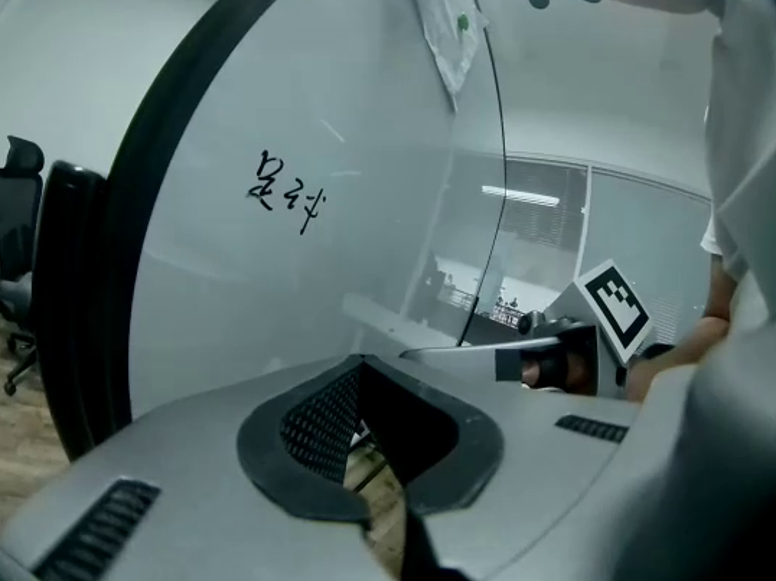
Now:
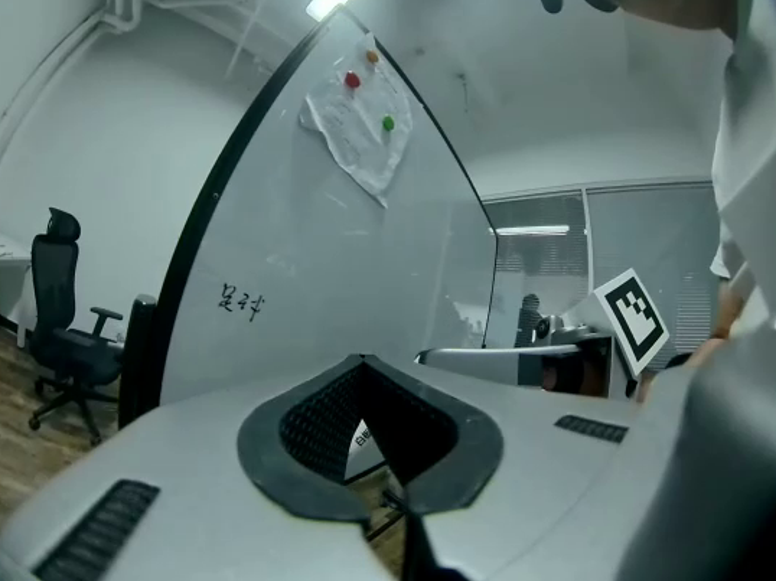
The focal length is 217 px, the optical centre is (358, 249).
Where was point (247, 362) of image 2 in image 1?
[284, 308]
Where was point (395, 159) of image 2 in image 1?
[466, 64]
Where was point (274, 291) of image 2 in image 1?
[339, 185]
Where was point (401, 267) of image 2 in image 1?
[454, 195]
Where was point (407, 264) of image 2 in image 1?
[458, 194]
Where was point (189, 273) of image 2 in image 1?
[190, 107]
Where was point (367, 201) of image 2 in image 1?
[442, 98]
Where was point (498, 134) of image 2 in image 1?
[513, 92]
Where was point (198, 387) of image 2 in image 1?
[195, 361]
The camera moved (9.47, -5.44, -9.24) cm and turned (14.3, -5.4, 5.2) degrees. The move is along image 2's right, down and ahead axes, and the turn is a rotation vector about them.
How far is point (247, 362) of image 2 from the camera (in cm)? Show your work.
In image 1: (284, 308)
Lens distortion: too large to triangulate
Estimated depth: about 21.3 cm
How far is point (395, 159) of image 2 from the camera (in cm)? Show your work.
In image 1: (466, 64)
Lens distortion: too large to triangulate
Estimated depth: about 39.3 cm
